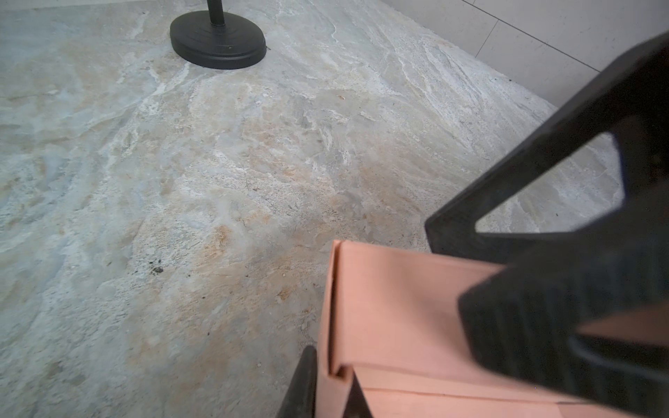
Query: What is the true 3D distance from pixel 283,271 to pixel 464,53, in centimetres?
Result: 53.0
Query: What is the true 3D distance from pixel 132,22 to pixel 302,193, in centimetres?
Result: 33.0
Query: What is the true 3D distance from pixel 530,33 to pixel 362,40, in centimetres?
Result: 31.6
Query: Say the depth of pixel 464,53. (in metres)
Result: 0.448
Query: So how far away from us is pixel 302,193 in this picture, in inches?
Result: 8.2
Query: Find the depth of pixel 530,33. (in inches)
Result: 16.8
